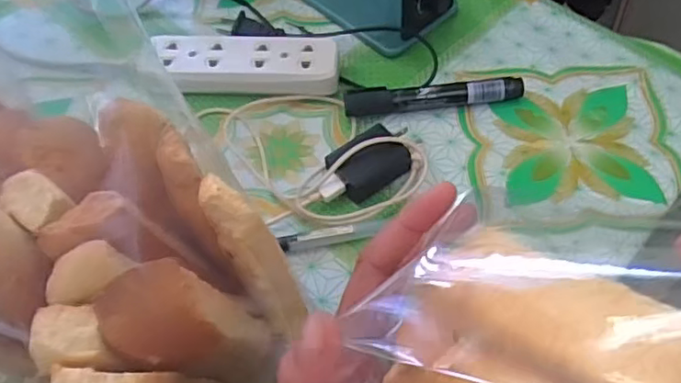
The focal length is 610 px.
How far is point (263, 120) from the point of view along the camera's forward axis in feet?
1.488

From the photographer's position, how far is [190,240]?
0.982ft

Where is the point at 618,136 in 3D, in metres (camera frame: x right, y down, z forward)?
(0.198, -0.040, 0.426)

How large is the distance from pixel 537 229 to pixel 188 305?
23.9 cm

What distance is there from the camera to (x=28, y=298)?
25.0cm

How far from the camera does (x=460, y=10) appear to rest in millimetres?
510

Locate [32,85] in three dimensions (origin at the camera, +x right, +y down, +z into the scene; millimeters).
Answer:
(-224, -77, 468)

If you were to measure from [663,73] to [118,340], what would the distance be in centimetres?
42.5

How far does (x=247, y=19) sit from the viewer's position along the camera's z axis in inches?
19.51

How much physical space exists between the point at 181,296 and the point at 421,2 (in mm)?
317

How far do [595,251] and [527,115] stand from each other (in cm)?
12.1

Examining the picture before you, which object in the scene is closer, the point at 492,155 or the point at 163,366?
the point at 163,366

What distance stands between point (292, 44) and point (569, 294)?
1.020ft

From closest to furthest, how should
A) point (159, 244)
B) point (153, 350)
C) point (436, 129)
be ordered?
1. point (153, 350)
2. point (159, 244)
3. point (436, 129)

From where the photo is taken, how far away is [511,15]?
50.3 cm

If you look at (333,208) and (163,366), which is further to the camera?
(333,208)

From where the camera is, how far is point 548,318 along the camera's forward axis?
203mm

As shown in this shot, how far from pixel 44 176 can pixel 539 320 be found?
0.209 m

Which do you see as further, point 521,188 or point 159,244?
point 521,188

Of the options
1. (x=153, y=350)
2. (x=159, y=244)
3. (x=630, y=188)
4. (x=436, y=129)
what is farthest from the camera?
(x=436, y=129)

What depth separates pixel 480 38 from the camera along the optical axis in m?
0.493

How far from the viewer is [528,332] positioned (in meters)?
0.199

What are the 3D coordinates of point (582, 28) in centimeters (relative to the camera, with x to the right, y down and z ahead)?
(19.6, -13.2, 49.0)
